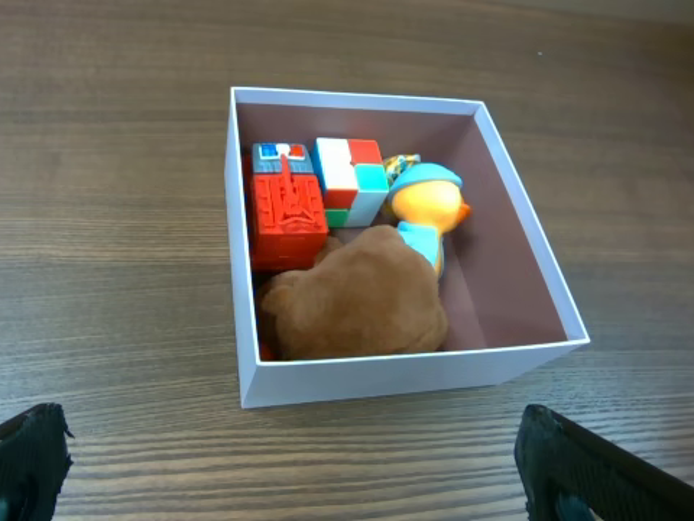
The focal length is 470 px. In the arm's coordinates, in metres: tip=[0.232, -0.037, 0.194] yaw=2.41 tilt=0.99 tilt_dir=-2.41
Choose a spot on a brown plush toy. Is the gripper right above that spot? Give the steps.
Brown plush toy: at (349, 308)
Where the gripper would land: (232, 496)
Gap right in the picture ~ 0.053 m
Gap up in the picture ~ 0.089 m
Picture right, in the arm's axes = (cos(yaw), sin(yaw)) = (cos(2.41), sin(2.41)) = (-0.744, 0.668)
Picture up, in the arm's axes = (-sin(yaw), cos(yaw)) = (-0.668, -0.744)
Move = gap right * picture right + gap up * picture up = 0.053 * (-0.744, 0.668) + 0.089 * (-0.668, -0.744) = (-0.099, -0.031) m
New position = tip + move = (0.232, -0.037) + (-0.099, -0.031) = (0.133, -0.068) m
Length of the move = sqrt((-0.099)**2 + (-0.031)**2) = 0.104 m
Lined up (within 0.02 m)? 0.104 >= 0.02, so no
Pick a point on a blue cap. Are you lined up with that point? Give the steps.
Blue cap: at (424, 172)
Where the gripper would land: (232, 496)
Gap right in the picture ~ 0.117 m
Gap up in the picture ~ 0.205 m
Picture right, in the arm's axes = (cos(yaw), sin(yaw)) = (cos(2.41), sin(2.41)) = (-0.744, 0.668)
Picture up, in the arm's axes = (-sin(yaw), cos(yaw)) = (-0.668, -0.744)
Move = gap right * picture right + gap up * picture up = 0.117 * (-0.744, 0.668) + 0.205 * (-0.668, -0.744) = (-0.224, -0.074) m
New position = tip + move = (0.232, -0.037) + (-0.224, -0.074) = (0.008, -0.111) m
Length of the move = sqrt((-0.224)**2 + (-0.074)**2) = 0.236 m
Lined up (within 0.02 m)? 0.236 >= 0.02, so no
